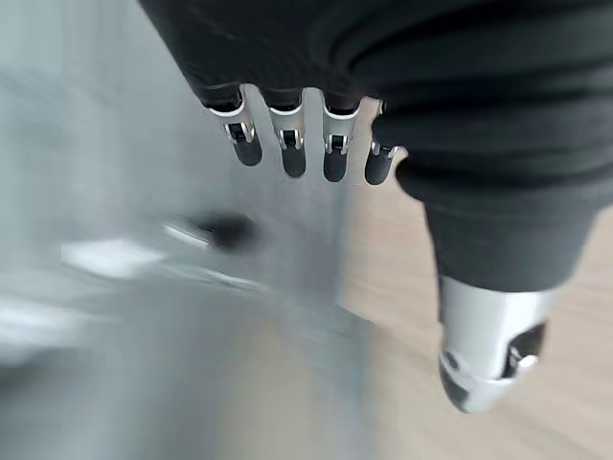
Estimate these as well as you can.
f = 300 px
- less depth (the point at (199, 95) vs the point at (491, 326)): point at (491, 326)
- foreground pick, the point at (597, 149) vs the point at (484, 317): point at (597, 149)
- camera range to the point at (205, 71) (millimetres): 83
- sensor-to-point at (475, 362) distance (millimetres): 74
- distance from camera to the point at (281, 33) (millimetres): 60
